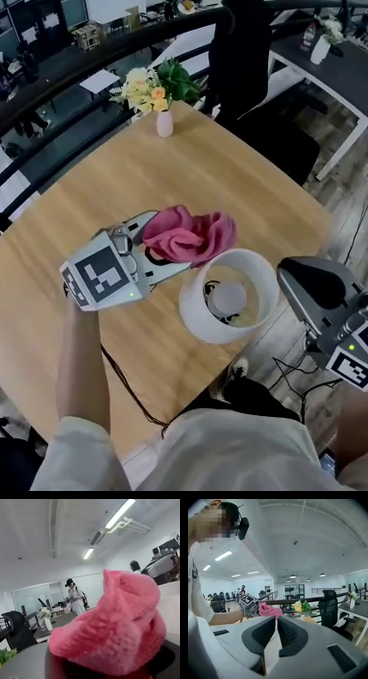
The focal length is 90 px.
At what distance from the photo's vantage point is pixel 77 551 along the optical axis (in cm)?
475.3

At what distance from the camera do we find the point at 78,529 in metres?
3.047

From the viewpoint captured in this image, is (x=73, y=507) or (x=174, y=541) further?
(x=73, y=507)

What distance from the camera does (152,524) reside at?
2.113 metres

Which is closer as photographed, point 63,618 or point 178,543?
point 178,543

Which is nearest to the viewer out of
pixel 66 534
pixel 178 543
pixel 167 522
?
pixel 178 543

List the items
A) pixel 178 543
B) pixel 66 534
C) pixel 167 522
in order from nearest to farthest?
pixel 178 543
pixel 167 522
pixel 66 534

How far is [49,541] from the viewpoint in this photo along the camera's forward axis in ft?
11.633

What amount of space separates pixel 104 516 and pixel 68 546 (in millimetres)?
2174

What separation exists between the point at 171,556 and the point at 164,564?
0.036 m

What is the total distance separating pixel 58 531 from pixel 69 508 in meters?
0.922

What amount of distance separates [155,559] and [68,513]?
3.033 m

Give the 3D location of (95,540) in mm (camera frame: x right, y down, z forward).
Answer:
(109, -1615, 2814)

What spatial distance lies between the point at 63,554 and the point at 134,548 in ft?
11.712

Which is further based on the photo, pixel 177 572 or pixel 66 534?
pixel 66 534

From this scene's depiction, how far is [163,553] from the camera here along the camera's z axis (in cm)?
18.0

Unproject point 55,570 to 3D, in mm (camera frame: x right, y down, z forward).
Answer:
(-1809, -912, 4817)

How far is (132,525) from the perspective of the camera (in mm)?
2118

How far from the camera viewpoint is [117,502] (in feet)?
5.901

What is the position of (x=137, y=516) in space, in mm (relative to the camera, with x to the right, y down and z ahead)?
(1354, -2452, 2164)

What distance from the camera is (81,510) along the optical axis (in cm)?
217.5

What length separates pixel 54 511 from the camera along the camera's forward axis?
2.058m

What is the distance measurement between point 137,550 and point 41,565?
4.601 m
